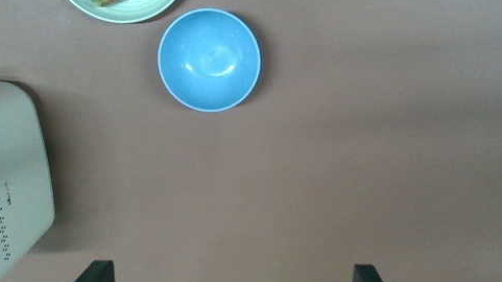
Prompt: Looking at the bowl seen at [209, 57], how wide is it (m)?
Response: About 0.136 m.

Prompt: From where this photo was taken, how far away is the bowl seen at [209, 57] (m)?
Response: The bowl seen at [209, 57] sits about 0.582 m away.

